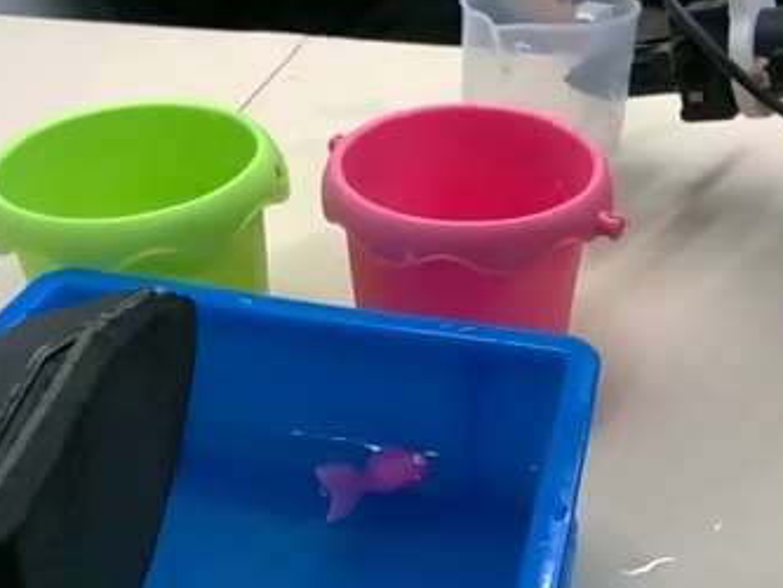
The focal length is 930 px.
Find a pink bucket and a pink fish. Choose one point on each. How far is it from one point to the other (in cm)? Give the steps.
Pink bucket: pixel (464, 236), depth ≈ 32.5 cm
Pink fish: pixel (396, 469), depth ≈ 31.4 cm
Difference across the image ≈ 8.3 cm
Depth difference = 32.5 - 31.4 = 1.1 cm
Total distance = sqrt(difference across the image^2 + depth difference^2) = sqrt(8.3^2 + 1.1^2) = 8.4 cm
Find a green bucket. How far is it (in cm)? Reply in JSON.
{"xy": [92, 175], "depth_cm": 40.8}
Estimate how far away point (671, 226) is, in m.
0.49
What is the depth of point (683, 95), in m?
0.51
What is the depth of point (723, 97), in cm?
49.9
